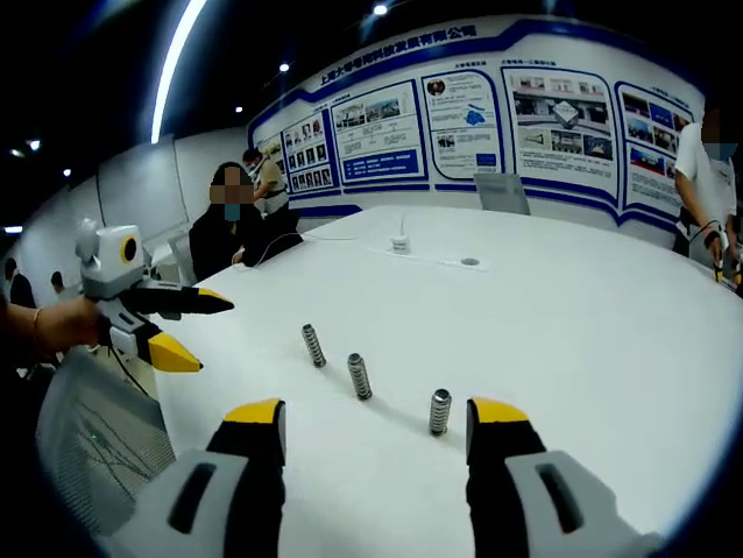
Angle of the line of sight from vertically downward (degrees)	65
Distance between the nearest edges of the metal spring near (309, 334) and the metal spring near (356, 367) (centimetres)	6.8
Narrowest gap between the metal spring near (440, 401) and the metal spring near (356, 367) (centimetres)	7.2
